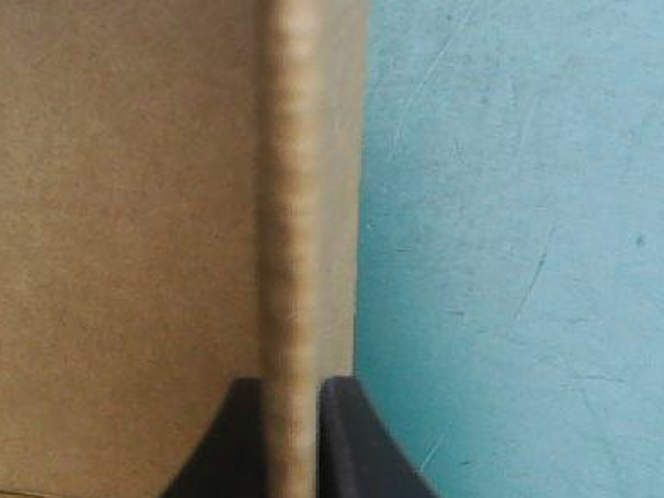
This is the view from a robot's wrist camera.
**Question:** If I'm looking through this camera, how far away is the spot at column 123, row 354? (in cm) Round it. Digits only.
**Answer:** 18

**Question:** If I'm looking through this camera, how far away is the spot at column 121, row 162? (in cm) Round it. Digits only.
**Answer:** 17

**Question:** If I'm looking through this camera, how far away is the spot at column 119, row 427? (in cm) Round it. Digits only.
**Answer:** 19

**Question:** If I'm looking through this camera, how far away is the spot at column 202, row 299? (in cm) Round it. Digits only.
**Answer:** 18

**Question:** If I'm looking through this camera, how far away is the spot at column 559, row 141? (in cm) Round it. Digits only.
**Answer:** 34

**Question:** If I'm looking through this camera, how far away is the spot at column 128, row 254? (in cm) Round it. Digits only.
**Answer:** 18

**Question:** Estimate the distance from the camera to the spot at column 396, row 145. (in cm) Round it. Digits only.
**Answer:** 34

